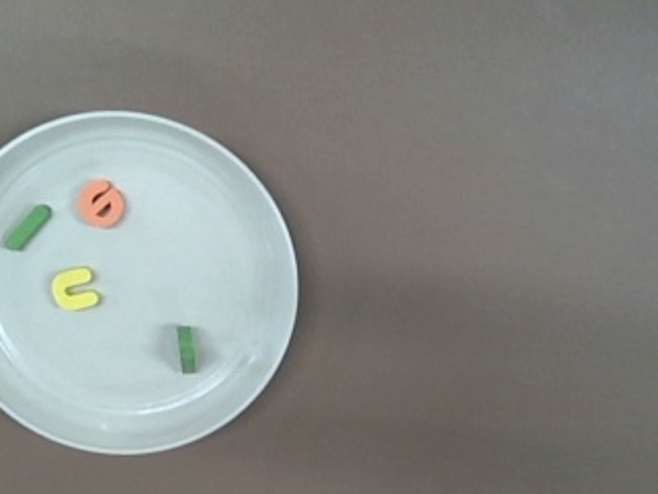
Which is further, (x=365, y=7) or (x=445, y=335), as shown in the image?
(x=445, y=335)

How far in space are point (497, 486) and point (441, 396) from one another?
0.076 m

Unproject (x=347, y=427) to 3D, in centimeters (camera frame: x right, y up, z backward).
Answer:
(1.2, -11.5, -49.8)

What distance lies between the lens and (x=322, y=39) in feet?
1.522

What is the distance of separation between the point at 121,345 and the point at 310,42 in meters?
0.209

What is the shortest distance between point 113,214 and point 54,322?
0.076 meters

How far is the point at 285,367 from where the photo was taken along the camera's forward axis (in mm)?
489

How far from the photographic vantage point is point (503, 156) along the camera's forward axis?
18.97 inches

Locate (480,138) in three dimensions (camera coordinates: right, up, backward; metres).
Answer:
(0.088, 0.062, -0.479)

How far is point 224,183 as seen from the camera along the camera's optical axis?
1.514ft

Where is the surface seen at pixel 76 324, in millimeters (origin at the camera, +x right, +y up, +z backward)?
(-152, -47, -468)

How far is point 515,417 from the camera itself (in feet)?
1.664

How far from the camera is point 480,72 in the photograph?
1.554 ft

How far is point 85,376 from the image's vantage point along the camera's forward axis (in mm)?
471

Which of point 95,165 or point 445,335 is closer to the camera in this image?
point 95,165

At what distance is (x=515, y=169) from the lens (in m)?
0.484

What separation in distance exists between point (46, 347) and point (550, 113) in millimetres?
330

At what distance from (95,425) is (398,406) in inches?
7.47

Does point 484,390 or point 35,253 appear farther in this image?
point 484,390

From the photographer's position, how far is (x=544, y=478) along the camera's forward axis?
516mm

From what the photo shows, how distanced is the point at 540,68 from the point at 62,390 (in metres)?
0.341
